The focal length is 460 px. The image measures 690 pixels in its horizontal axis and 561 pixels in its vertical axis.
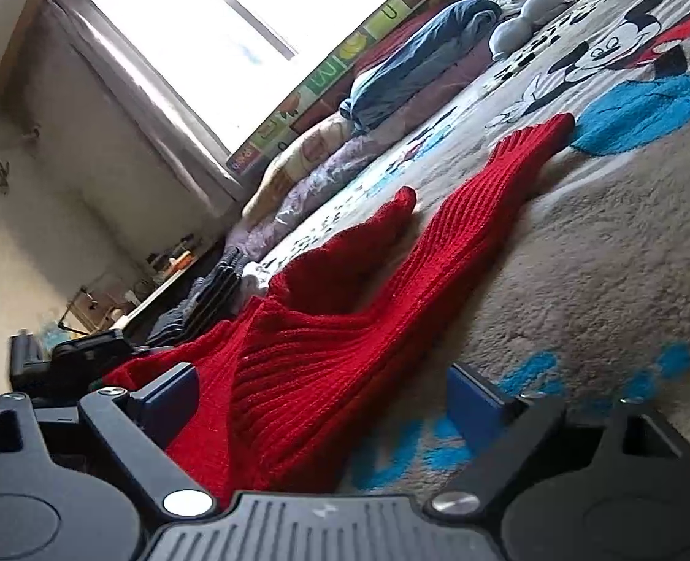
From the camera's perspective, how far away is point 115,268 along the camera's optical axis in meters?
2.286

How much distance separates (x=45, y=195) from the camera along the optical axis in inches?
84.88

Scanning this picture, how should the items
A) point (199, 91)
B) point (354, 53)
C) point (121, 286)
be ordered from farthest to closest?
point (121, 286), point (199, 91), point (354, 53)

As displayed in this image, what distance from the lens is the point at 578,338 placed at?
0.380 feet

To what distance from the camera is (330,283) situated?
0.287 meters

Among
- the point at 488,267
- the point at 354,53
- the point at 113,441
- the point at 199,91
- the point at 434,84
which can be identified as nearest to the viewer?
the point at 113,441

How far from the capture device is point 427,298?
0.183 meters

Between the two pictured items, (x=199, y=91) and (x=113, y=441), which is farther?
(x=199, y=91)

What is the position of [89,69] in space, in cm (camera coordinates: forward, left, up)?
(185.5, 127.0, 104.9)

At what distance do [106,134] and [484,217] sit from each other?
2315 mm

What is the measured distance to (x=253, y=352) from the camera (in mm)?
217

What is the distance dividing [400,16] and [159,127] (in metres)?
1.142

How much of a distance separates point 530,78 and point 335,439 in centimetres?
47.6

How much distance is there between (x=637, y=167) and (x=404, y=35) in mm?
1539

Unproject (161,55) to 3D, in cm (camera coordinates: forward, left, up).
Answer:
(187.6, 86.9, 107.3)

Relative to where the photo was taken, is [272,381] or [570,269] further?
[272,381]

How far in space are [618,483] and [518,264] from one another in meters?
0.128

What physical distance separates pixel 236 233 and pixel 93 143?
1012mm

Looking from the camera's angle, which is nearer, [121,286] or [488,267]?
[488,267]

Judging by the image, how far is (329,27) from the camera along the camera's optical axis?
5.544ft

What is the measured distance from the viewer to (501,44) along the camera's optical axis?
87.2 cm

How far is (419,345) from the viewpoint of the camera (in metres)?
0.178

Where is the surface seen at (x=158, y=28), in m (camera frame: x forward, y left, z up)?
(1.819, 0.880, 1.200)
